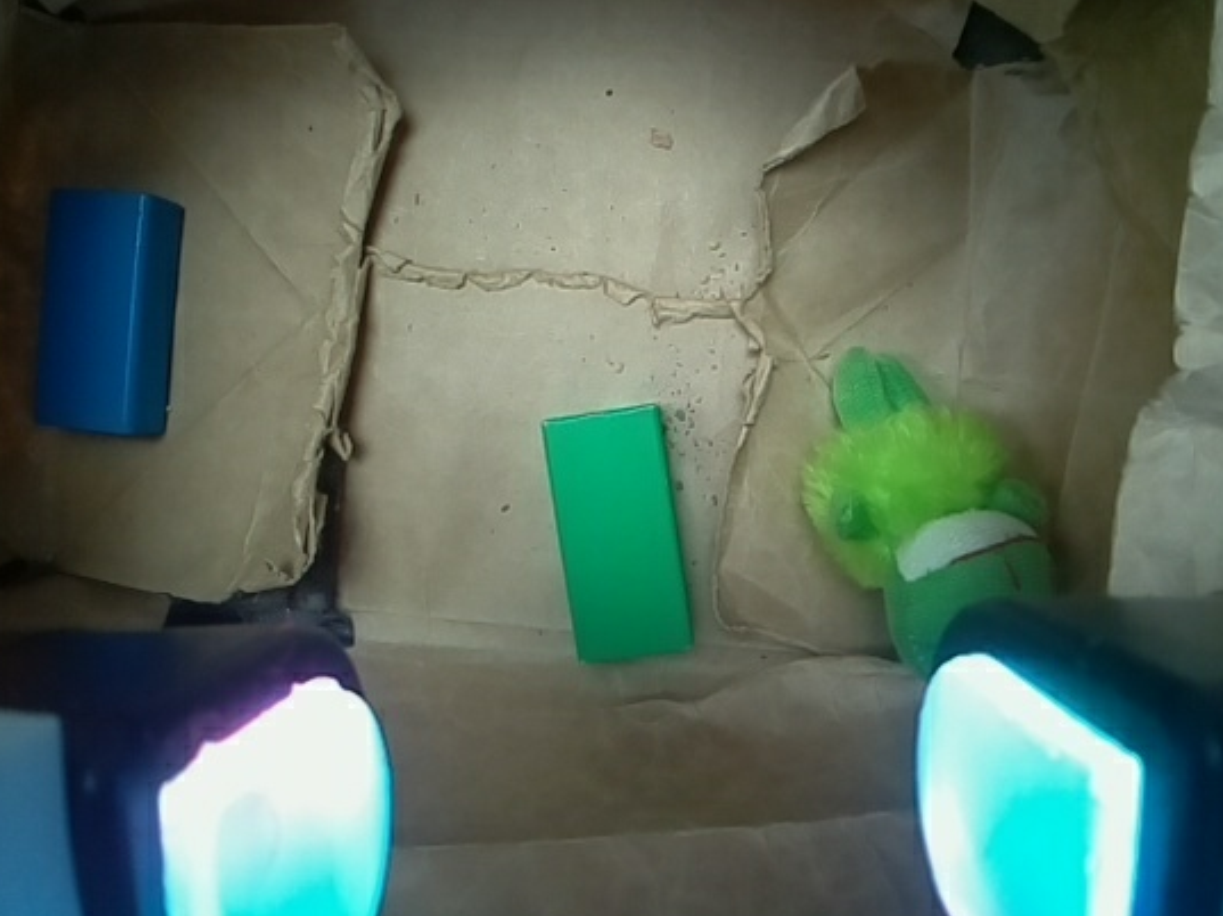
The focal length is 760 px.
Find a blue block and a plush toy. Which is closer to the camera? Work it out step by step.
Blue block: at (110, 308), depth: about 19.1 cm
Plush toy: at (930, 525), depth: about 15.9 cm
Compare the depths: 15.9 < 19.1
Answer: plush toy
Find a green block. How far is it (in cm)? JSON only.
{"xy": [616, 529], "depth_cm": 19.2}
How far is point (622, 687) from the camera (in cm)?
19.0
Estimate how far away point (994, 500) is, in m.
0.161
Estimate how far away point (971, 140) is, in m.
0.192
